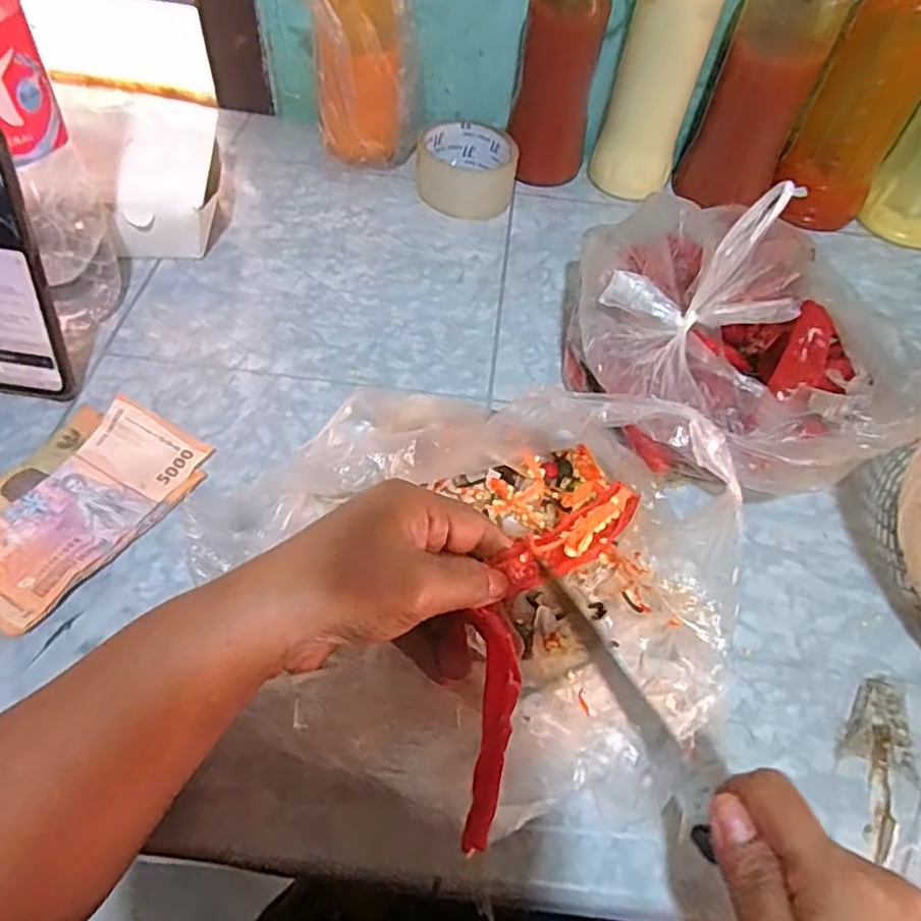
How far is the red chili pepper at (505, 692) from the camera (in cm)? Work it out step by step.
Edge pixels: (626, 487), (463, 852)
Actual size ≈ 17.6 cm
Size in the image = √((626 - 463)² + (852 - 487)²) = 400 px
Focal length ≈ 650 px
Distance from the camera = focal length · actual size / size in the image = 650 · 17.6 / 400 = 28.6 cm
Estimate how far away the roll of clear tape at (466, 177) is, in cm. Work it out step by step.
Edge pixels: (414, 171), (516, 171)
Actual size ≈ 9.3 cm
Size in the image = 516 - 414 = 102 px
Distance from the camera = focal length · actual size / size in the image = 650 · 9.3 / 102 = 59.3 cm
